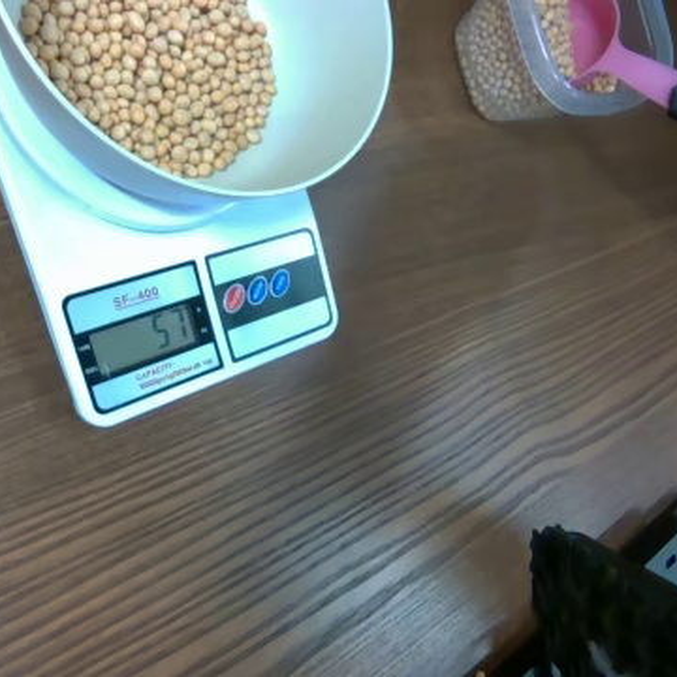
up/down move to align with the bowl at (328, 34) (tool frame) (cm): 7.5 up
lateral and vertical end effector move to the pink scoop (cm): 21.8 right, then 6.6 up
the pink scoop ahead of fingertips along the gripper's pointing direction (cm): 36.8
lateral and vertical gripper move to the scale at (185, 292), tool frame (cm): 3.8 left, then 3.7 down
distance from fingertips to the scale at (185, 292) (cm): 21.1
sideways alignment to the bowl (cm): 3.0 right
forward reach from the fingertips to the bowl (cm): 25.1
